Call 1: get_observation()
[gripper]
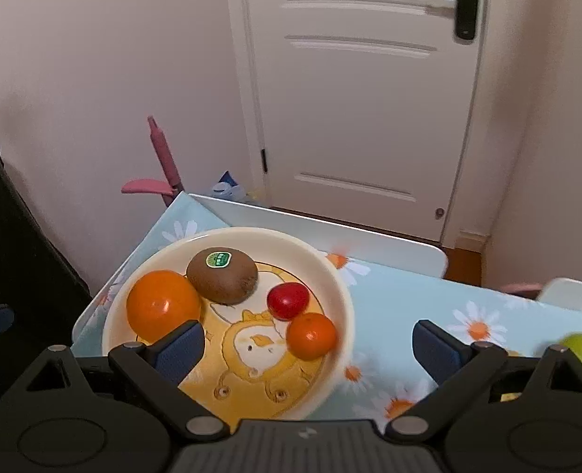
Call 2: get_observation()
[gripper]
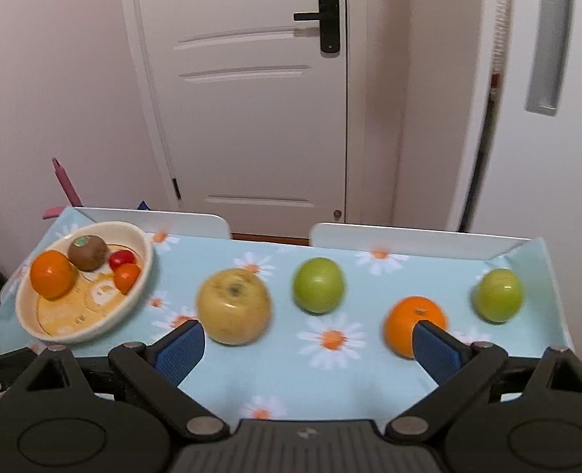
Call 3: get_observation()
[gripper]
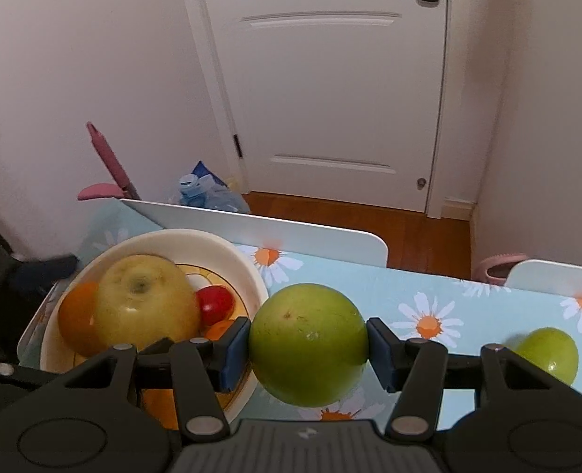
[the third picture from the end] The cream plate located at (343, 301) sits 257 millimeters from the camera.
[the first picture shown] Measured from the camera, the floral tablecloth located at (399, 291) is 298 millimeters away.
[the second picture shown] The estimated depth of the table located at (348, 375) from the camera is 290 millimeters.
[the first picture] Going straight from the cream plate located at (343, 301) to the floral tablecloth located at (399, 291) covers 70 millimeters.
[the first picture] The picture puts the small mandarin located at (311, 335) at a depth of 238 millimeters.
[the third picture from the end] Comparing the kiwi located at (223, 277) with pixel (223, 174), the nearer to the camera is the kiwi located at (223, 277).
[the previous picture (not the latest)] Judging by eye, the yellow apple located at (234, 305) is 296 millimeters from the camera.
